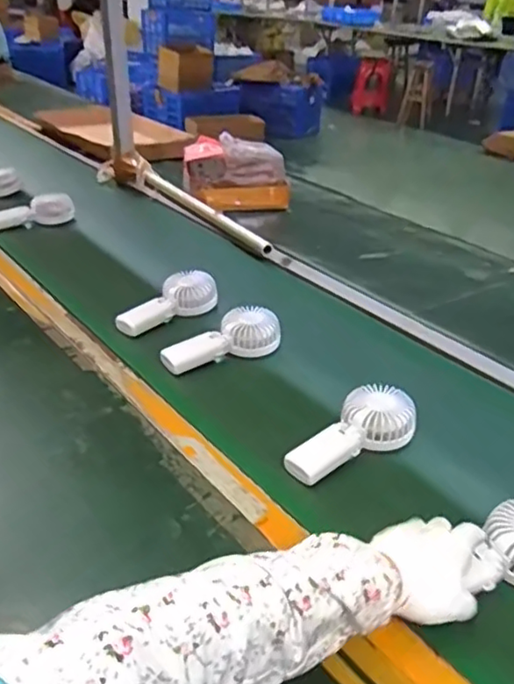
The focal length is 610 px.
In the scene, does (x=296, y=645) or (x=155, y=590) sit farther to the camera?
(x=296, y=645)

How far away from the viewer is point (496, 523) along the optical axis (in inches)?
22.50

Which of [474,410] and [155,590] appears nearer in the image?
[155,590]

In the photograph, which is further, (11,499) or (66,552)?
(11,499)

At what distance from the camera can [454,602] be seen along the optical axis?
483 millimetres

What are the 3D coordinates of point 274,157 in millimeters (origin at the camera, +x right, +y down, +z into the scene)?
(42, -415, 1460)

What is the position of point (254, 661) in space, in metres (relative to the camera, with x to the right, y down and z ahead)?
(-0.001, 0.203, 0.367)

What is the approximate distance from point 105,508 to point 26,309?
481 mm

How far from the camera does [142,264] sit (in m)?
1.574

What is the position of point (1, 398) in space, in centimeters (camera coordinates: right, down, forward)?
(-32.7, 7.5, 78.1)

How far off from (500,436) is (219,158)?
956 mm

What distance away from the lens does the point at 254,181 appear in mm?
1434

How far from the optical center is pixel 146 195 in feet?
4.989

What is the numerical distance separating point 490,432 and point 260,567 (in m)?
0.462

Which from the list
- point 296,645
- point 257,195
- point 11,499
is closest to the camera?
point 296,645

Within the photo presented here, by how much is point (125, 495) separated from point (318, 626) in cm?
29.4

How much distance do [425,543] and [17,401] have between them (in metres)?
0.529

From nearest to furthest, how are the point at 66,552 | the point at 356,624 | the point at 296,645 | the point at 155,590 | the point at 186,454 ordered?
the point at 155,590 → the point at 296,645 → the point at 356,624 → the point at 66,552 → the point at 186,454

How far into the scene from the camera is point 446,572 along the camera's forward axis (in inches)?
19.91

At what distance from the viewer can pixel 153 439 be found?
2.333 feet

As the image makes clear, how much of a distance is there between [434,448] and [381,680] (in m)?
0.346

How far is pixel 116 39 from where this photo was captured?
57.64 inches

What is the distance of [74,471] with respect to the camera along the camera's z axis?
0.666m
